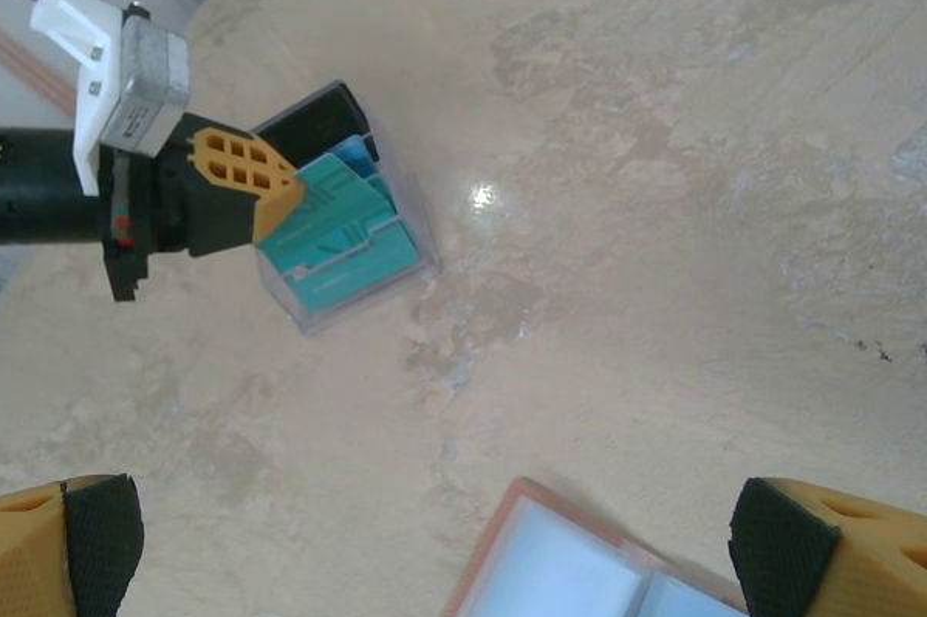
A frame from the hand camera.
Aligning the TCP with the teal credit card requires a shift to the left.
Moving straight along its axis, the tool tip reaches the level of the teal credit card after 0.29 meters.
